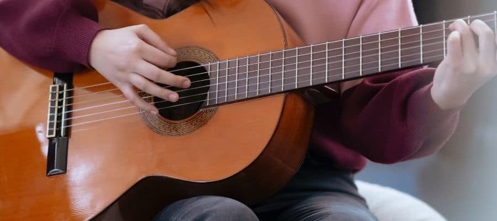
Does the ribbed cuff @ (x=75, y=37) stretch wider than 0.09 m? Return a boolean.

False

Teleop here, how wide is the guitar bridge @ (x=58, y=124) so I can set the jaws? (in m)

0.031 m

